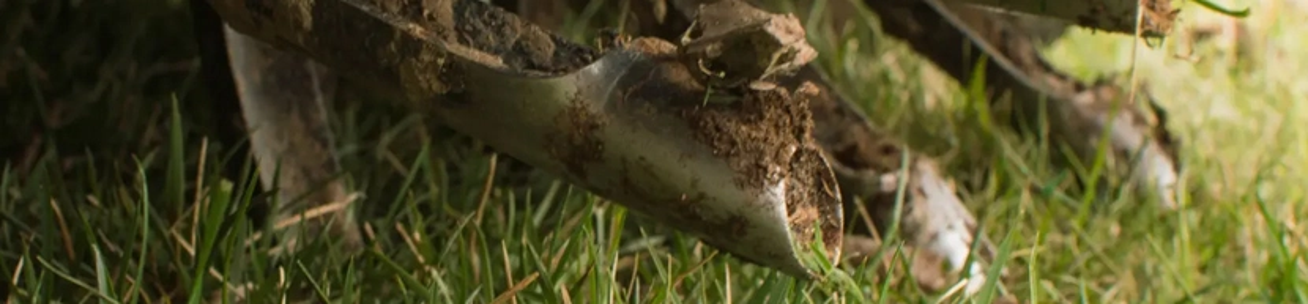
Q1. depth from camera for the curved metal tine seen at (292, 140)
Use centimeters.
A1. 36.2 cm

